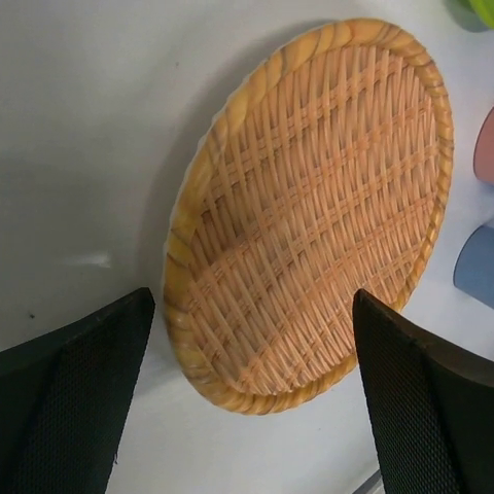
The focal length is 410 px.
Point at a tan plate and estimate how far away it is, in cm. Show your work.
Pixel: (312, 201)
Edge pixels: (214, 403), (401, 29)
Size in pixels = √((401 − 214)² + (403 − 29)²) = 418 px
Physical size ≈ 16.5 cm
Distance from the camera = focal length × physical size / size in pixels = 410 × 16.5 / 418 = 16.2 cm
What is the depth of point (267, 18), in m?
0.140
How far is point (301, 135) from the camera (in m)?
0.151
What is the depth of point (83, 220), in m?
0.125
